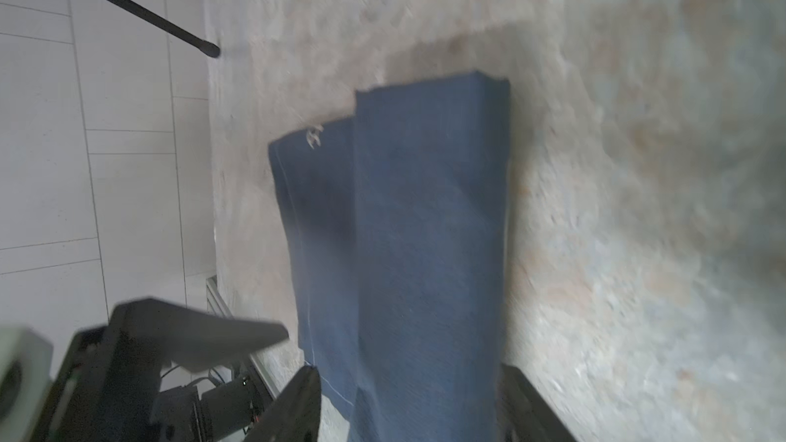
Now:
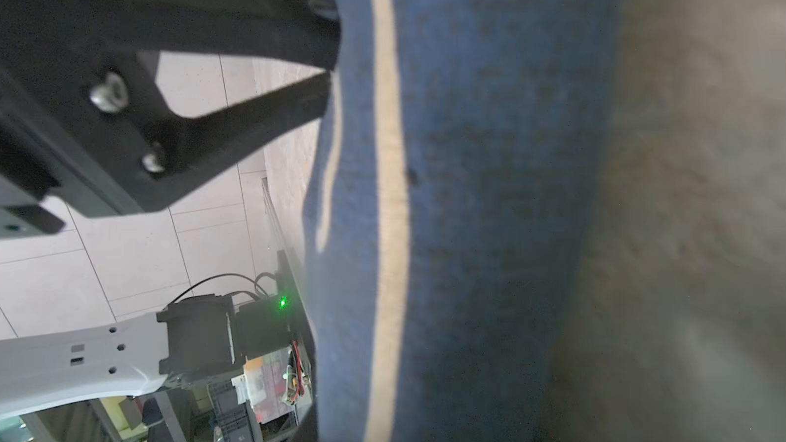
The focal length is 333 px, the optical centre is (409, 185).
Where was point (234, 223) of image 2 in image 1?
hidden
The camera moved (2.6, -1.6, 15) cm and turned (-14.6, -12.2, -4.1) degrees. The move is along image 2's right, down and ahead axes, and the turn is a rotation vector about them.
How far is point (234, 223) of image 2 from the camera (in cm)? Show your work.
Same point in image 1: hidden, so can't triangulate
Estimated depth ≈ 69.2 cm
